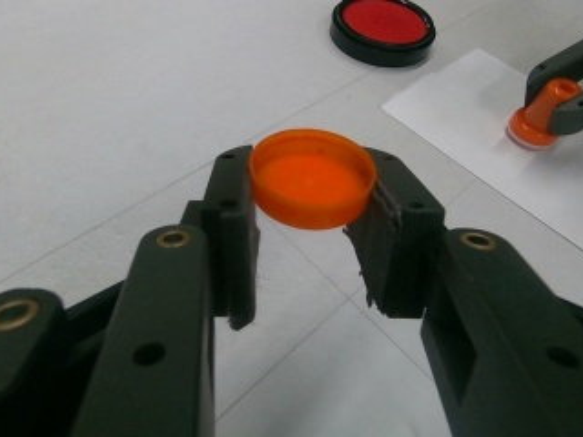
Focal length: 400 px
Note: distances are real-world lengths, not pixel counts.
(1) How long would a straight line from the point at (102, 124) to the point at (388, 37) be? Tell me briefly.
Solution: Close to 18.0 cm.
(2) How long would a straight line from the point at (68, 177) to the point at (427, 270) be? Tell me briefly.
Solution: Close to 16.2 cm.
(3) How long would a straight line from the point at (414, 106) to the point at (543, 162) be? Tell me briefly.
Solution: Close to 7.6 cm.
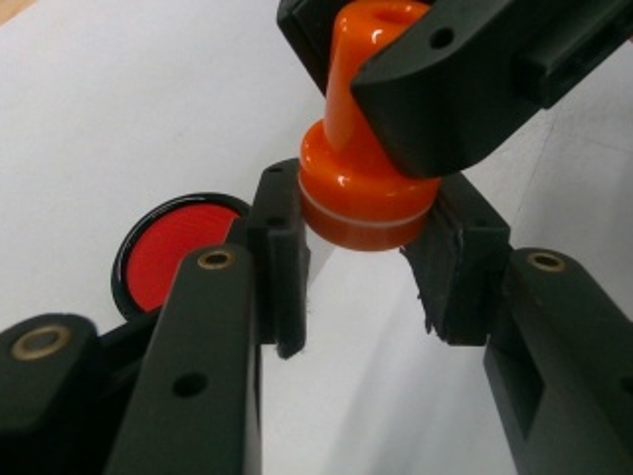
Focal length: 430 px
(4) How long would a straight line from the point at (323, 293) to the point at (321, 181) be? Tell me briefly.
Solution: Close to 10.3 cm.
(5) How long would a straight line from the point at (606, 216) to the point at (515, 214) be? Tell me briefly.
Solution: Close to 3.9 cm.
(6) How long would a straight line from the point at (179, 303) to the point at (459, 325) be? Tell me briefly.
Solution: Close to 5.6 cm.
